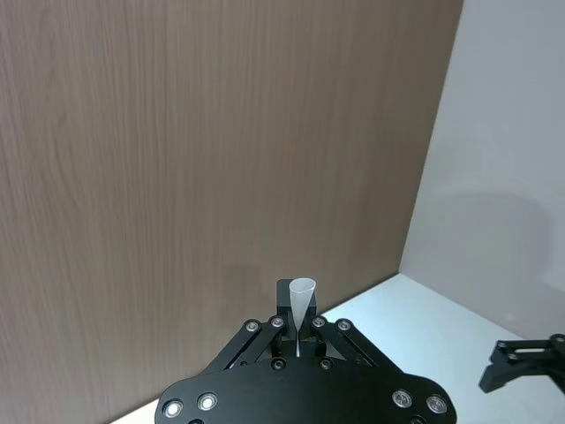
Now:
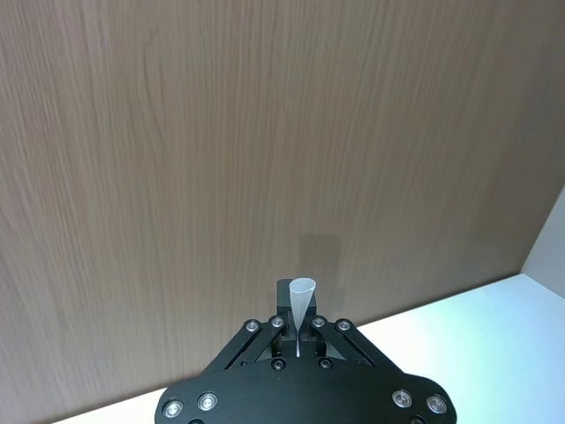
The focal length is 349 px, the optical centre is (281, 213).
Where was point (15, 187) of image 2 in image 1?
out of view
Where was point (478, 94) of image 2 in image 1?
[335, 142]
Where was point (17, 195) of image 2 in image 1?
out of view
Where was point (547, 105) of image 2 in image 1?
[387, 144]
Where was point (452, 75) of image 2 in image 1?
[312, 130]
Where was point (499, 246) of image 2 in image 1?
[377, 253]
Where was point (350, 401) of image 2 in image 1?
on the gripper
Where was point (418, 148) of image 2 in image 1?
[296, 186]
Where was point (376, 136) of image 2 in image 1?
[261, 181]
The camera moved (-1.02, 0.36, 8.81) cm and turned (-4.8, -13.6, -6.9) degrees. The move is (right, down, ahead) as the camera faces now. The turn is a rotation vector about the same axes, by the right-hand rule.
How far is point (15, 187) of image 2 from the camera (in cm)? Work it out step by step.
Same point in image 1: out of view, so can't triangulate
Depth by eye ≈ 25.1 cm
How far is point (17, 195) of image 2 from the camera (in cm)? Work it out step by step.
Same point in image 1: out of view, so can't triangulate
Depth by eye ≈ 25.4 cm
